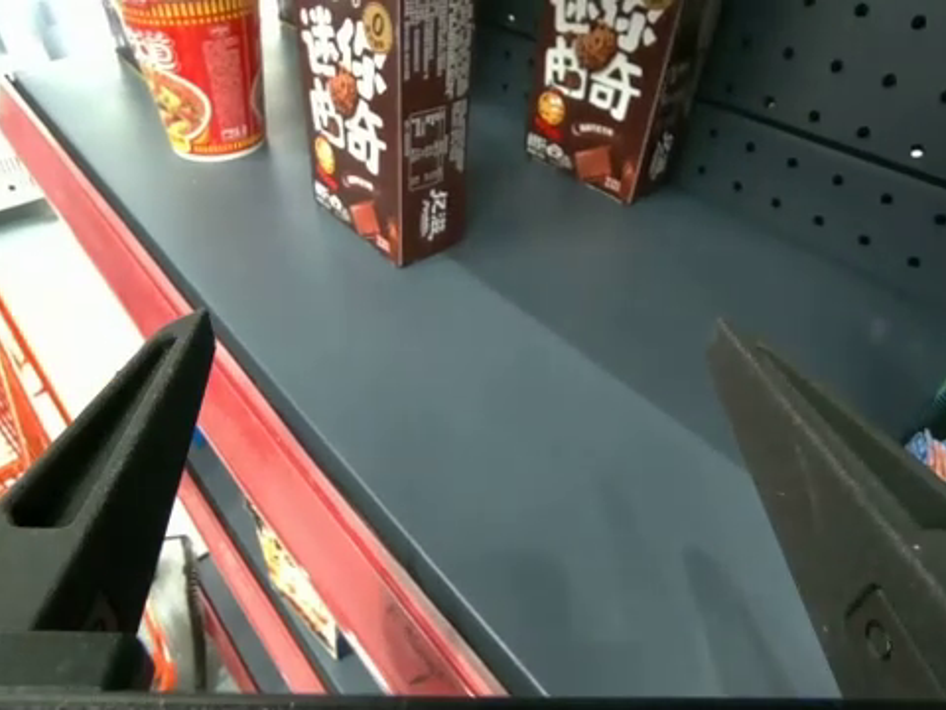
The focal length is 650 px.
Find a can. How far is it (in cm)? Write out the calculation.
Position in the image: (192, 36)
Opposite edges: (147, 81), (261, 77)
Apparent size = √((261 − 147)² + (81 − 77)²) = 114 px
Actual size ≈ 6.6 cm
Depth = focal length × actual size / apparent size = 650 × 6.6 / 114 = 37.6 cm
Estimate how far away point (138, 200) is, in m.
0.360
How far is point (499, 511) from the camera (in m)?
0.223
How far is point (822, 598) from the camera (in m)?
0.090
